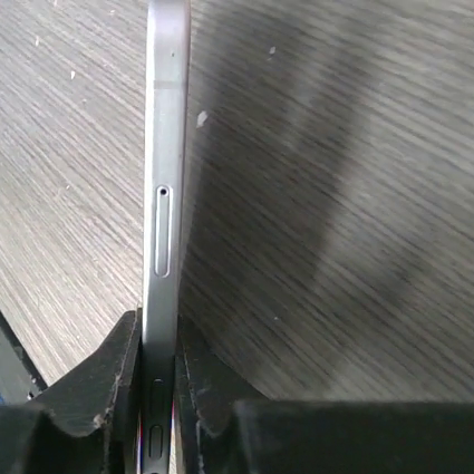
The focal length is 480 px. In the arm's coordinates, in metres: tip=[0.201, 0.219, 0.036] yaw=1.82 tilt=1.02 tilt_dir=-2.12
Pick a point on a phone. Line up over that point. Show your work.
Phone: pixel (166, 251)
Spot straight below the gripper: (217, 306)
Offset right in the image ~ 0.035 m (measured parallel to the ground, though from here the point appears left of the landing spot)
Offset up in the image ~ 0.030 m
Image right, in the arm's axes = (cos(yaw), sin(yaw)) = (cos(1.82), sin(1.82)) = (-0.247, 0.969)
Image up, in the arm's axes = (-sin(yaw), cos(yaw)) = (-0.969, -0.247)
Move = offset right * image right + offset up * image up = 0.035 * (-0.247, 0.969) + 0.030 * (-0.969, -0.247) = (-0.038, 0.027) m
Target = tip + move = (0.201, 0.219) + (-0.038, 0.027) = (0.163, 0.246) m
Length of the move = sqrt((-0.038)**2 + 0.027**2) = 0.047 m
Lined up to begin with (within 0.02 m)? 0.047 >= 0.02, so no
